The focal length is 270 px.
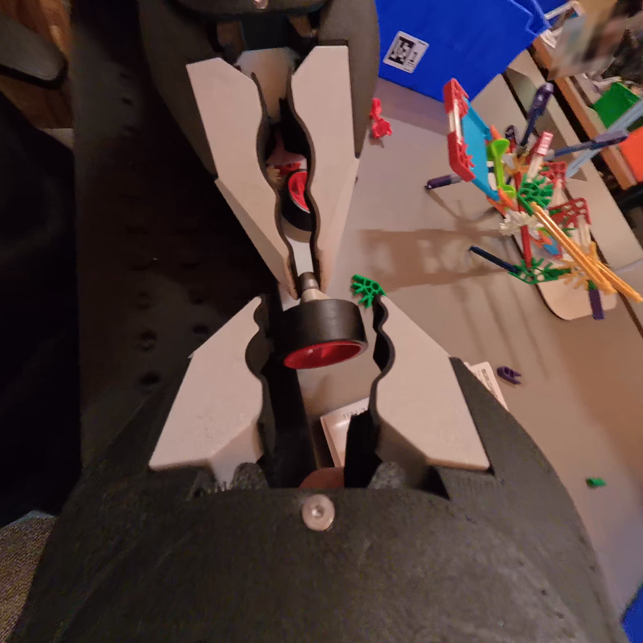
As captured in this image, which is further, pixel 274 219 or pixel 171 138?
pixel 171 138

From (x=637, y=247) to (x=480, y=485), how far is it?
0.682 metres

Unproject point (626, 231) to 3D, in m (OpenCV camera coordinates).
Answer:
(0.535, -0.158, 0.481)

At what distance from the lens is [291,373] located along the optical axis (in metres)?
0.155

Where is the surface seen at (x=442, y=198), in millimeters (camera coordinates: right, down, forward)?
(132, -135, 301)

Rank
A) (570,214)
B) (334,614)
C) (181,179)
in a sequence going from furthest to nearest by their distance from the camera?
(570,214)
(181,179)
(334,614)

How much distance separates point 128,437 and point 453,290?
0.264 m

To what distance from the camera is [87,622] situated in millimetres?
37

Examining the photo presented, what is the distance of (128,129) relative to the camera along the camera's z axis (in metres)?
0.164

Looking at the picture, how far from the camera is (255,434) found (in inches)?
2.72

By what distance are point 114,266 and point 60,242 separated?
0.050 meters

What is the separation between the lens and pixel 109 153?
0.155 metres

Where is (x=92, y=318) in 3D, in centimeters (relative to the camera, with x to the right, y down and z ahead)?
(-10.7, -0.1, 12.8)

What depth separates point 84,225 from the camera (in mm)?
139

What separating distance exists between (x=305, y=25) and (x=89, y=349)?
16.4cm

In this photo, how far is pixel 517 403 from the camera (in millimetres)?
242

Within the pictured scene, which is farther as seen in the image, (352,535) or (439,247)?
(439,247)

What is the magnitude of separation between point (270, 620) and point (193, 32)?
0.171 meters

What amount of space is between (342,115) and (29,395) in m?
0.236

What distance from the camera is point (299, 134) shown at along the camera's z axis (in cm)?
12.9

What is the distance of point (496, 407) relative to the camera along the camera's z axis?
0.074m

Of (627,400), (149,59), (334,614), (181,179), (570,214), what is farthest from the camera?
(627,400)

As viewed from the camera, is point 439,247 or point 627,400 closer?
point 439,247
